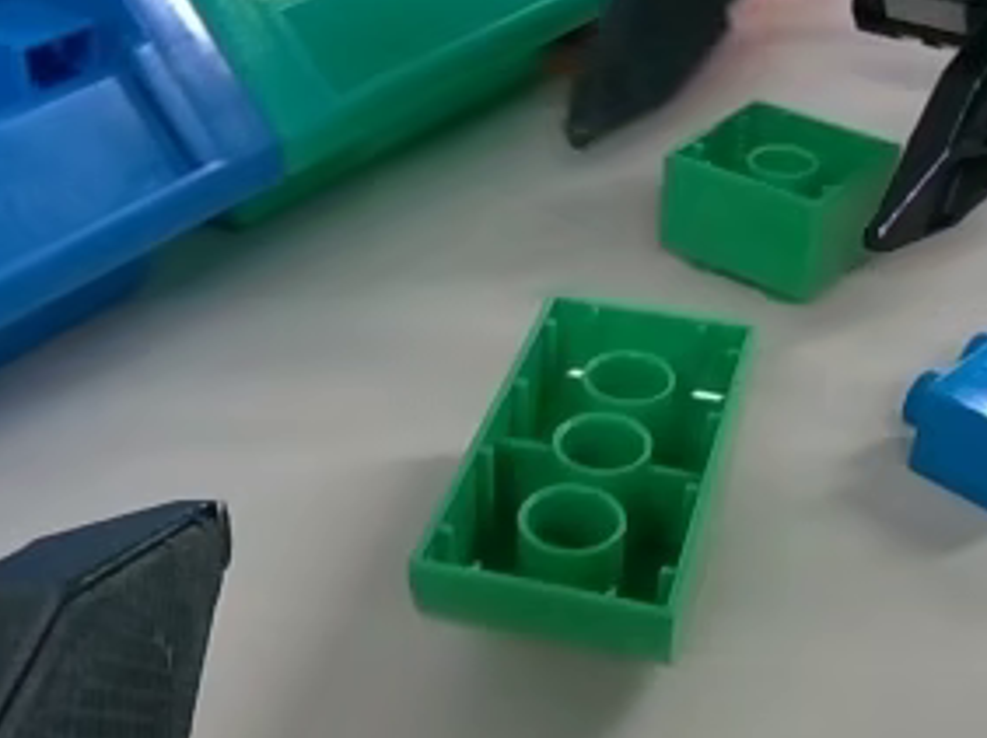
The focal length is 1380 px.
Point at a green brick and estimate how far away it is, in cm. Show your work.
Position in the image: (572, 526)
Endpoints: (475, 446), (715, 498)
Apparent size = sqrt((715 - 475)^2 + (498 - 446)^2) = 246 px
Physical size ≈ 3.2 cm
Depth = focal length * physical size / apparent size = 1380 * 3.2 / 246 = 18.0 cm
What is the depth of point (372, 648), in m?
0.178
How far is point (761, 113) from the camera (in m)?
0.259
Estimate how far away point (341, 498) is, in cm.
20.2
